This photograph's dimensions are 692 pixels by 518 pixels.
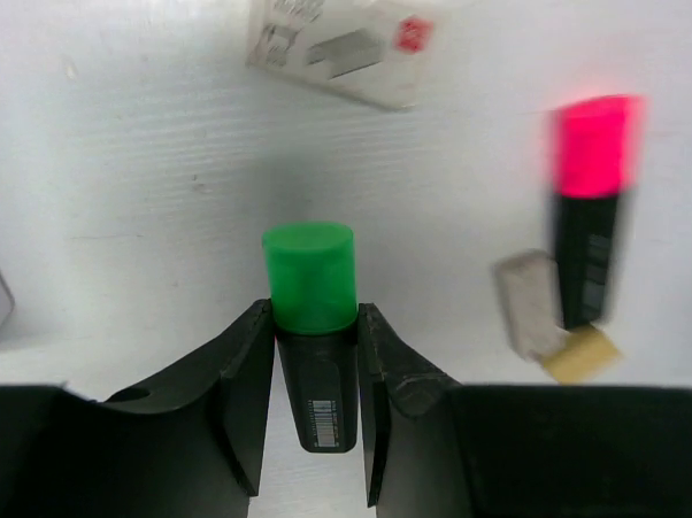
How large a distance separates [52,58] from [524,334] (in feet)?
0.705

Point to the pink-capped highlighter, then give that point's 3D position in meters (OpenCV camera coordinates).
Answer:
[587, 211], at (0.095, -0.018, 0.179)

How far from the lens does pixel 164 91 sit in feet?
0.485

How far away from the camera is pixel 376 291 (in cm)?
20.0

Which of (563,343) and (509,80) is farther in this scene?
(563,343)

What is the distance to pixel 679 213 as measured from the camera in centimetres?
20.3

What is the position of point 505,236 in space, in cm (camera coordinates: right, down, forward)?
(6.8, -1.0, 19.6)

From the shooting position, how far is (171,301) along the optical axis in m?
0.188

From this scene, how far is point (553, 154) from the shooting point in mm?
180

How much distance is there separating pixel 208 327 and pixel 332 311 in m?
0.085

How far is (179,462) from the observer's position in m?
0.056

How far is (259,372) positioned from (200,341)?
0.338 ft

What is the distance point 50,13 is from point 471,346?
0.213 metres

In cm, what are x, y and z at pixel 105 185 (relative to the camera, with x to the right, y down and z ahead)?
(-8.7, -2.7, 16.0)

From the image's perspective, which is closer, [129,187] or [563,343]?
[129,187]

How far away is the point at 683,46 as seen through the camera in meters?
0.166

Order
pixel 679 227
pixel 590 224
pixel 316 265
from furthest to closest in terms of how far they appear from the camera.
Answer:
pixel 679 227
pixel 590 224
pixel 316 265

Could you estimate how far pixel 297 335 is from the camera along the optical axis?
5.52 inches
